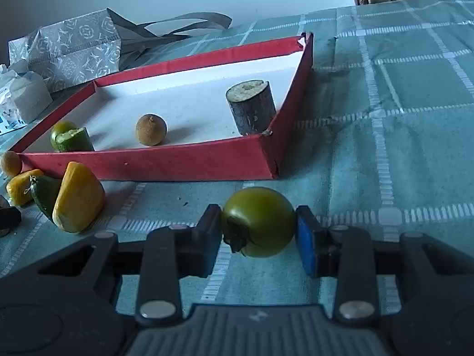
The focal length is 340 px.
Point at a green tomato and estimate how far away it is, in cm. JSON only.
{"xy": [260, 221], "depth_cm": 12.6}
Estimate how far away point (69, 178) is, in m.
0.216
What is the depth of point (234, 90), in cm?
26.9
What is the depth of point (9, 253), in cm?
21.1
